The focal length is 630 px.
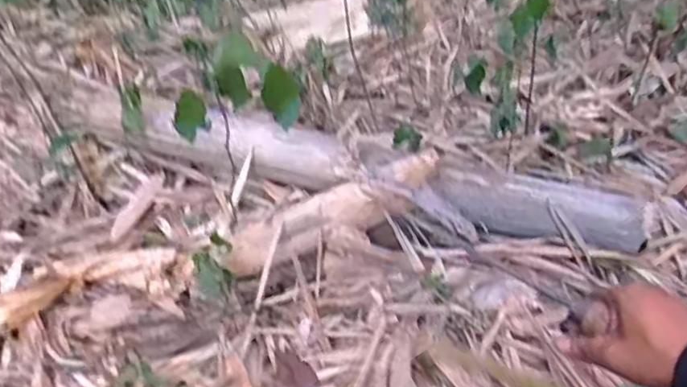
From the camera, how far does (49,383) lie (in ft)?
2.765

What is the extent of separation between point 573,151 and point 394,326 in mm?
633

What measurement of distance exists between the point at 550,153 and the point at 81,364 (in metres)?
0.909

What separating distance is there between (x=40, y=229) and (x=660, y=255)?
39.50 inches

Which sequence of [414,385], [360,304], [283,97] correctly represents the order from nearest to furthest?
[283,97]
[414,385]
[360,304]

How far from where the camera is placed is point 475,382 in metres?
0.845

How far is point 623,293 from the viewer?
1.495 feet

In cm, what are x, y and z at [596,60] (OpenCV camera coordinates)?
(66.7, -35.0, 163.1)

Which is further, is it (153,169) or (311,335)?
(153,169)

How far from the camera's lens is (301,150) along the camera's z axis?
3.582ft

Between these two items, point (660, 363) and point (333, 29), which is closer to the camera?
point (660, 363)

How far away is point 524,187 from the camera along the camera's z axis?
3.380ft

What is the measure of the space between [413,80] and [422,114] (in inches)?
9.59

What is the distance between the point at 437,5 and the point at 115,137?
117.9 cm

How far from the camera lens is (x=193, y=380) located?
87.6cm

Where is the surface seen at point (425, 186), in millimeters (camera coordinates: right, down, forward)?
(132, -12, 1010)

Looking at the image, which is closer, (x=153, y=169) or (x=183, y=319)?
(x=183, y=319)

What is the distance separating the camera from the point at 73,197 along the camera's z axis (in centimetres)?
107.8

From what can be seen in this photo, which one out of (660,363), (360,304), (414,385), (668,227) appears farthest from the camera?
(668,227)

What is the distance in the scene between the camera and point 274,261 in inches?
39.67

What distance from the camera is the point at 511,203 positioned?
3.397 ft

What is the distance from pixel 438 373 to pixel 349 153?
1.237 feet

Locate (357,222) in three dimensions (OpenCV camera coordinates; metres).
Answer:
(0.023, 0.046, 0.986)
